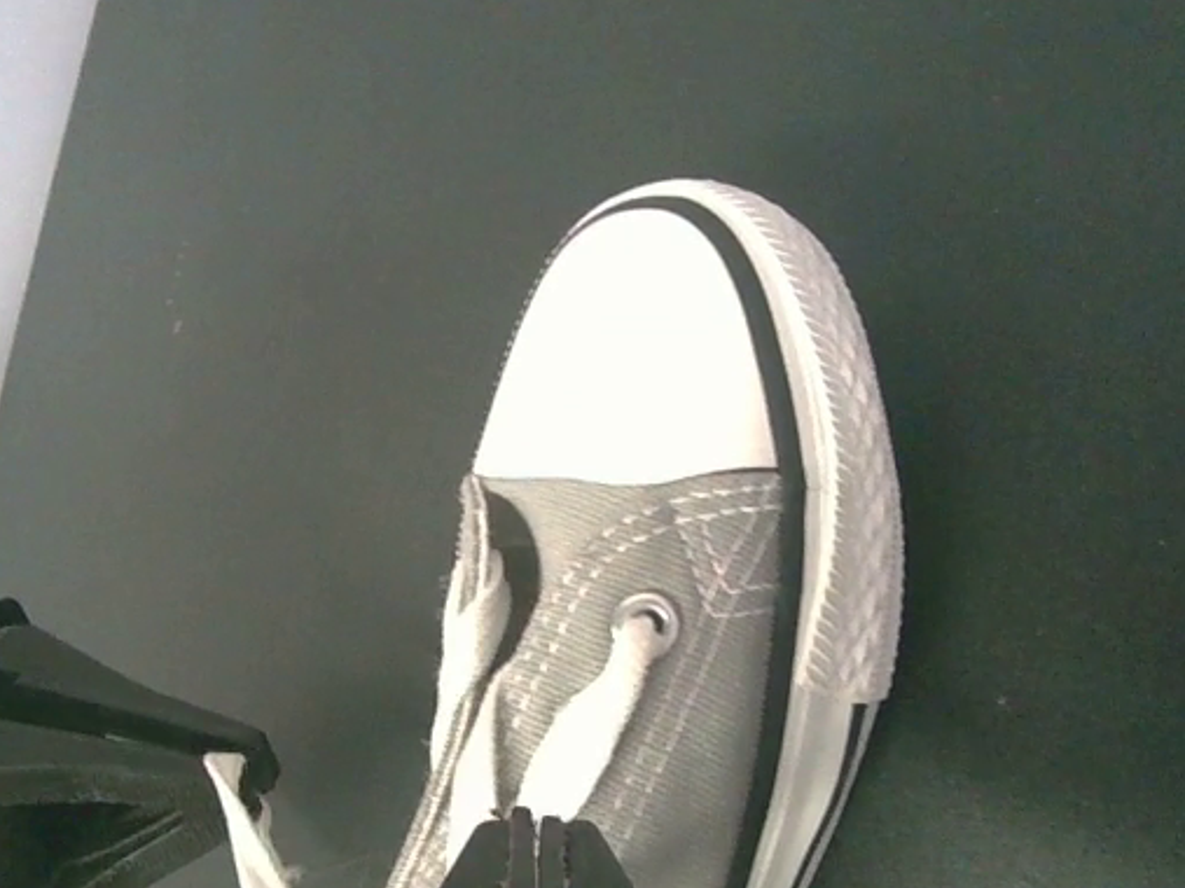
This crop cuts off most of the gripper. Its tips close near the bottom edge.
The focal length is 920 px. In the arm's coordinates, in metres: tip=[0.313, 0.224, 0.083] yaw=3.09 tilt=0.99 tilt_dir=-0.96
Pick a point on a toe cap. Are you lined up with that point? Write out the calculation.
Toe cap: at (627, 382)
Going straight down, the gripper lands at: (826, 842)
Gap right in the picture ≈ -0.008 m
Gap up in the picture ≈ 0.068 m
Picture right, in the arm's axes = (cos(yaw), sin(yaw)) = (cos(3.09), sin(3.09)) = (-0.999, 0.052)
Picture up, in the arm's axes = (-sin(yaw), cos(yaw)) = (-0.052, -0.999)
Move = gap right × picture right + gap up × picture up = -0.008 × (-0.999, 0.052) + 0.068 × (-0.052, -0.999) = (0.004, -0.068) m
New position = tip + move = (0.313, 0.224) + (0.004, -0.068) = (0.317, 0.156) m
Length of the move = √(0.004² + (-0.068)²) = 0.068 m
Lined up (within 0.02 m)? 0.068 ≥ 0.02, so no
